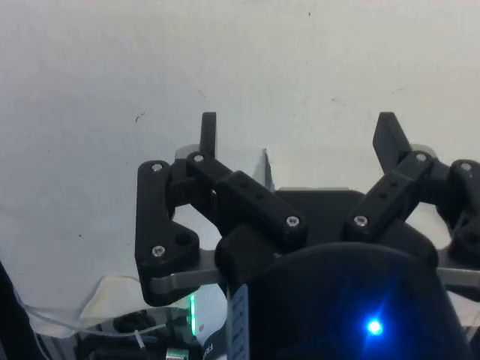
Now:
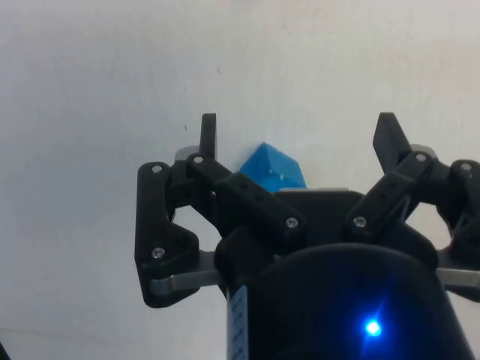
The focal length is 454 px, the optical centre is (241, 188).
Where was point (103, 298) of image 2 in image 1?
[82, 134]
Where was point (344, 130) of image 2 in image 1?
out of view
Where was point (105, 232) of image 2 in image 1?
[78, 29]
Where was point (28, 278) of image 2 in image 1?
out of view
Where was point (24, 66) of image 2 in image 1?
out of view
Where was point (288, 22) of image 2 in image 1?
out of view
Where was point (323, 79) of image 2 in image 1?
out of view
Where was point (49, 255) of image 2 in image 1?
[15, 62]
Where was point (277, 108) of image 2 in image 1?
out of view
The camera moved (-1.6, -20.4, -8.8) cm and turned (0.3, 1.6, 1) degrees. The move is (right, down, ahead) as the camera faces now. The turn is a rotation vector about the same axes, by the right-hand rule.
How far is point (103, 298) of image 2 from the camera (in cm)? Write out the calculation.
In image 1: (82, 134)
Lens distortion: small
Without the rotation = (82, 134) rotated by (-0.3, -1.6, -1) degrees = (67, 139)
Shift in y = 139 - 298 = -159 px
Pixels from centre = 139 - 188 = -49 px
Depth = (focal length · move down - pixels from centre · move ahead) / shift = (454 · (-20.4) - (-49) · (-8.8)) / (-159) = (-9261.6 - 431.2) / (-159) = -9692.8 / (-159) = 61.0 cm
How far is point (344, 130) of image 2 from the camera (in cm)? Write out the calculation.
In image 1: out of view, so can't triangulate
Depth by eye ≈ 48.8 cm
